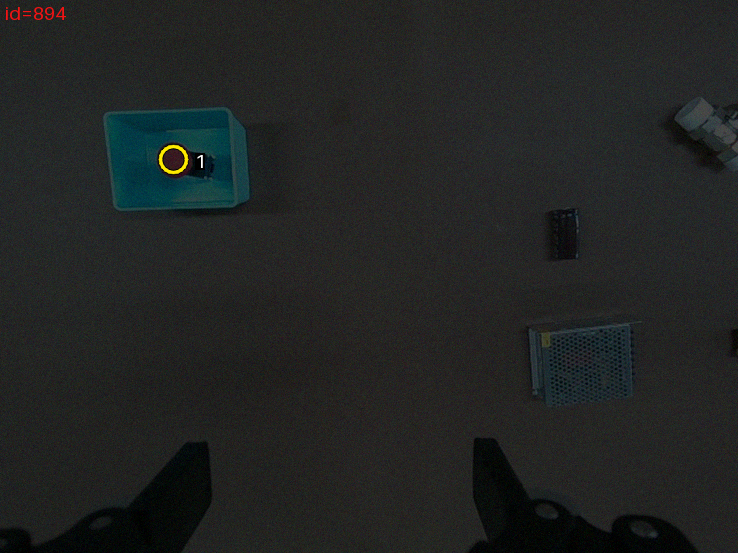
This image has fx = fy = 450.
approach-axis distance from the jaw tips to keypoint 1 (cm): 33.6
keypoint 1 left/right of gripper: left
